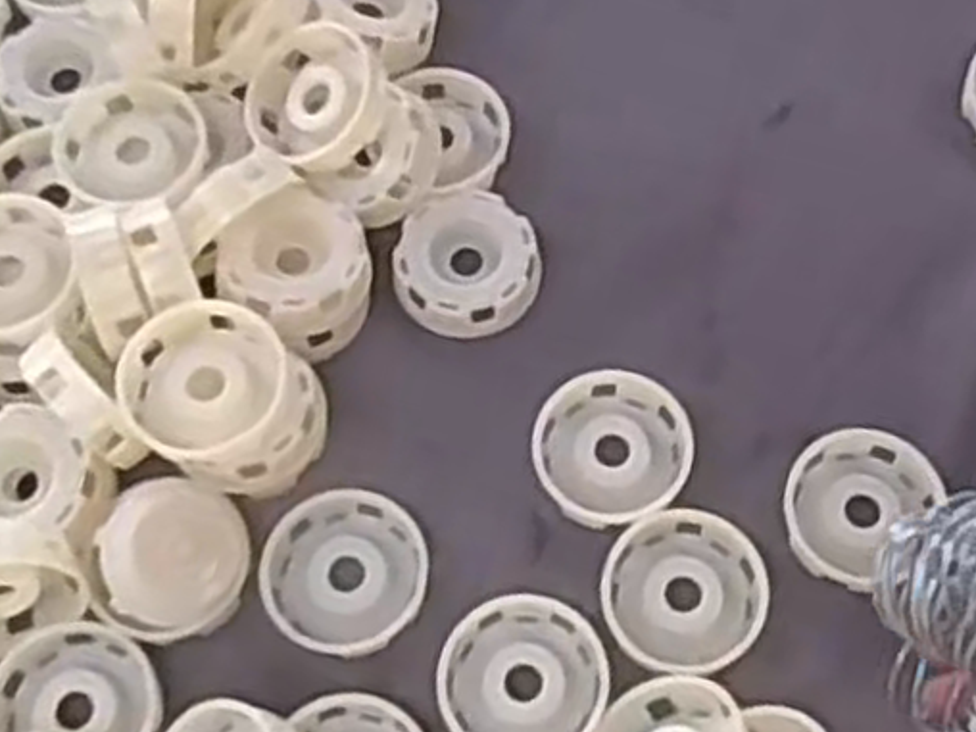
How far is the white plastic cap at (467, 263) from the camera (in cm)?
64.0
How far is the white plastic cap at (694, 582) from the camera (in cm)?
58.7
